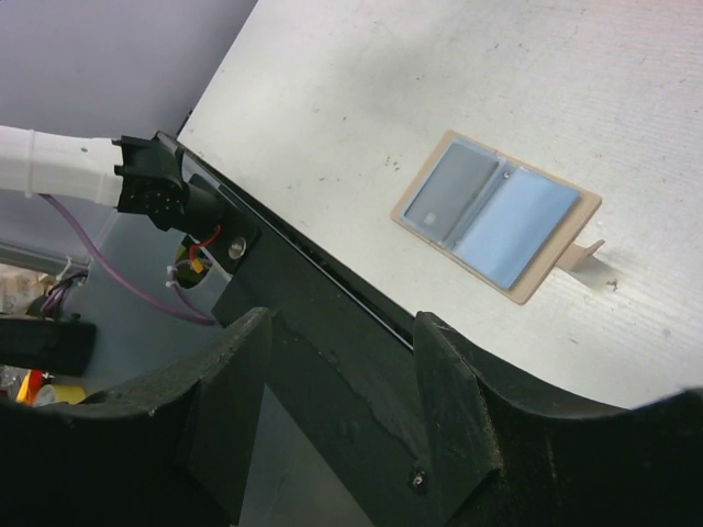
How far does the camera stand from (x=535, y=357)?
32.9 centimetres

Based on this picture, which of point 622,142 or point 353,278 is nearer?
point 622,142

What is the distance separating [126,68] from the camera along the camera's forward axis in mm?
705

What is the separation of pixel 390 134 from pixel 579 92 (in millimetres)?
185

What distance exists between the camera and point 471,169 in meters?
0.398

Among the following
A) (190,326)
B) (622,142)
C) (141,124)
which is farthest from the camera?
(141,124)

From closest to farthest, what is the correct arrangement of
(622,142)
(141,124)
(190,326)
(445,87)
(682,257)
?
(682,257), (622,142), (445,87), (190,326), (141,124)

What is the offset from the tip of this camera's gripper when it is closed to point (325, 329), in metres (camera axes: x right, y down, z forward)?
(-0.022, 0.052, 0.300)

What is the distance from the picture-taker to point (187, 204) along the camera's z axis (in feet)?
1.764

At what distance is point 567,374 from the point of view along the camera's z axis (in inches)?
12.34

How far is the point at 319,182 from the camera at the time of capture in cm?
51.4

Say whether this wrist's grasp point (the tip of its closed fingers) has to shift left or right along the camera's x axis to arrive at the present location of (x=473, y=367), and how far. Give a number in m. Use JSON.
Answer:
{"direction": "right", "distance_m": 0.029}

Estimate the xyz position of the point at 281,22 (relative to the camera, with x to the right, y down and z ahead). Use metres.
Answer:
(-0.104, -0.369, 0.660)

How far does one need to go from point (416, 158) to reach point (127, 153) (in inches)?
12.62

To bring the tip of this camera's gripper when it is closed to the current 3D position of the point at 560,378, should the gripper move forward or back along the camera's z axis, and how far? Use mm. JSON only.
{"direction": "forward", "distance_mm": 167}

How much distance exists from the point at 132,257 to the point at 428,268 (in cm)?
53.5

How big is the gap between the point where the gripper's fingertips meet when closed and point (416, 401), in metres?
0.254

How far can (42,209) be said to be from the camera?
717mm

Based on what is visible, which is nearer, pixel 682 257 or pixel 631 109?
pixel 682 257

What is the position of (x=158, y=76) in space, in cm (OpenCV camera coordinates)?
(-33.0, -32.1, 74.1)

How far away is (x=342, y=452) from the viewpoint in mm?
399

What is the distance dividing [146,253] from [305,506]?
0.475 meters

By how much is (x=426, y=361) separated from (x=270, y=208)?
0.456 metres

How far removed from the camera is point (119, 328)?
67.3 centimetres

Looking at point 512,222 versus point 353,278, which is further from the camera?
point 353,278

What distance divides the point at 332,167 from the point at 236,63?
12.98 inches

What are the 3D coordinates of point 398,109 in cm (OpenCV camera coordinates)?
(5.4, -16.8, 47.5)
